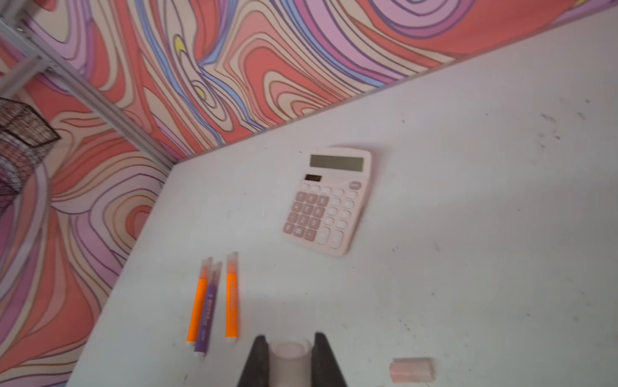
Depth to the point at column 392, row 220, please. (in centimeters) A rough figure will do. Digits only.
38
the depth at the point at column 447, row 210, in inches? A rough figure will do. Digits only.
14
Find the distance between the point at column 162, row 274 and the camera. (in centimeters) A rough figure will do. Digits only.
56
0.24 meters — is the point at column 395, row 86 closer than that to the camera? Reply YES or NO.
NO
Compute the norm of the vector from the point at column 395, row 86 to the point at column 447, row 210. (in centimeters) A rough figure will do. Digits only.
26
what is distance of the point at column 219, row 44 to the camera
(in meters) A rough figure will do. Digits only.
0.55
